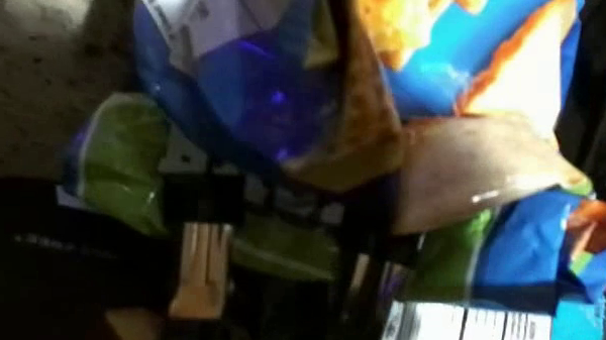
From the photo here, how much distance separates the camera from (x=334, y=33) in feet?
0.51

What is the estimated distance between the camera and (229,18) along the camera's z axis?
17.0 cm

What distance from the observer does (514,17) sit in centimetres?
20.6

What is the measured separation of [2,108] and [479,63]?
15.3 centimetres

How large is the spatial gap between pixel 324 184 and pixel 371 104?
2.0 centimetres

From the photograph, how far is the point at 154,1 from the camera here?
0.18 m

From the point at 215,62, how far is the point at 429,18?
0.06 m

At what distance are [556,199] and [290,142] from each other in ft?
0.23

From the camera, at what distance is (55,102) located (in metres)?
0.25

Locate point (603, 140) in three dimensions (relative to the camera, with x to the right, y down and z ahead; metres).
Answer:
(0.121, -0.012, 0.296)

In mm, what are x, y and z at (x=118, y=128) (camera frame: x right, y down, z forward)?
(-54, -12, 222)

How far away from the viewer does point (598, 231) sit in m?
0.18

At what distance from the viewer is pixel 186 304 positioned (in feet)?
0.66

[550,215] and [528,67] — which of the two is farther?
[528,67]

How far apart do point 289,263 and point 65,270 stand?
6.3 cm

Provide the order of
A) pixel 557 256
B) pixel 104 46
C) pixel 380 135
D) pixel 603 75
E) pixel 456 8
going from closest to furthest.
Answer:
1. pixel 380 135
2. pixel 557 256
3. pixel 456 8
4. pixel 104 46
5. pixel 603 75

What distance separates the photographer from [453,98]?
19.7 cm

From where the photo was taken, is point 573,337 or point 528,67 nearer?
point 528,67

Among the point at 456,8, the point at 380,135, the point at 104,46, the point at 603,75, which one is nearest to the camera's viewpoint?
the point at 380,135

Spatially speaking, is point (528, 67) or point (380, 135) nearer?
point (380, 135)

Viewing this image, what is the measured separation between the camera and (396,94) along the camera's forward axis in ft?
0.63

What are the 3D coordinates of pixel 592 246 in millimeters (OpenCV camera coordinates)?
(72, 19, 182)

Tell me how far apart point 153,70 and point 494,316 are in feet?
0.49
